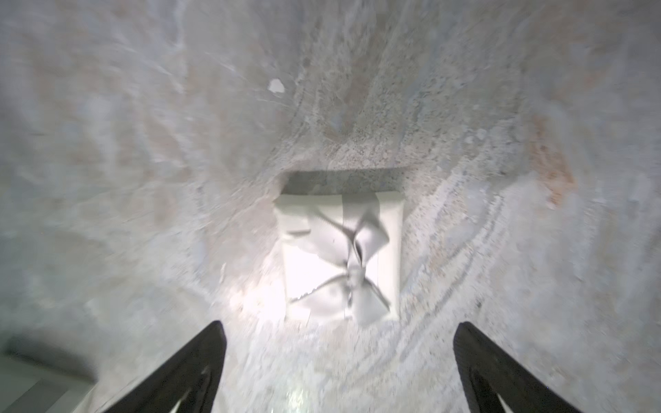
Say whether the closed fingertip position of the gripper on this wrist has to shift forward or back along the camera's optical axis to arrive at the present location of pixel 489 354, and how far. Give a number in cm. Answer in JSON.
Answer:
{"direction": "back", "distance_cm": 1.9}

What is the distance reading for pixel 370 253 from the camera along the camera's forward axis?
0.434 feet

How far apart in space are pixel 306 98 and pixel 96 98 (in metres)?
0.122

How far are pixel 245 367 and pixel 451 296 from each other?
0.534ft

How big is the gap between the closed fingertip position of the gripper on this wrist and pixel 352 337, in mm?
90

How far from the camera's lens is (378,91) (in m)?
0.136

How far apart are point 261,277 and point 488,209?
0.521ft

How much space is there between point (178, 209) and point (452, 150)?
17.8 centimetres

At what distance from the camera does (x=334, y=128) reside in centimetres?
14.1

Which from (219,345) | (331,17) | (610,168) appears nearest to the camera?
(219,345)

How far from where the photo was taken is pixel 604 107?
0.140 metres

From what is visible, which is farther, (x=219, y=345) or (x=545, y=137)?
(x=545, y=137)

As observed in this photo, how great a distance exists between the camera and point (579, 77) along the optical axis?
0.447 ft

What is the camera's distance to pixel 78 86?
0.436ft

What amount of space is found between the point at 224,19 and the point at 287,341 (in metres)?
0.198

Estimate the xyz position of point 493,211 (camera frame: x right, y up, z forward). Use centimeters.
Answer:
(10.3, -0.4, 15.3)

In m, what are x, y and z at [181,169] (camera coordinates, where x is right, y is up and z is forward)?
(-0.097, 0.020, 0.144)

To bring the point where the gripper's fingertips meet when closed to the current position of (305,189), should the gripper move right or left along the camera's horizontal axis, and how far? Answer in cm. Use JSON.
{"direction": "left", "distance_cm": 2.0}

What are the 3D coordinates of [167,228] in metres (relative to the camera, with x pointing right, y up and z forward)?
(-0.111, -0.015, 0.152)

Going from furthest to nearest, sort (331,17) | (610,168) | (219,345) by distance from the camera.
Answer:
(610,168)
(331,17)
(219,345)

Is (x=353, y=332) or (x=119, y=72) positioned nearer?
(x=119, y=72)

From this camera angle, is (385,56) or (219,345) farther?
(385,56)

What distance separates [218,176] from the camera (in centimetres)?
14.5

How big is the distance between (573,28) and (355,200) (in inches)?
6.02

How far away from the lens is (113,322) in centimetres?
16.7

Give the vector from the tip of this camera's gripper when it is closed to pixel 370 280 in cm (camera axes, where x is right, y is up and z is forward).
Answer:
(2.0, 0.9, 4.1)

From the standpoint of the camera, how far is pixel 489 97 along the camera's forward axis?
0.138m
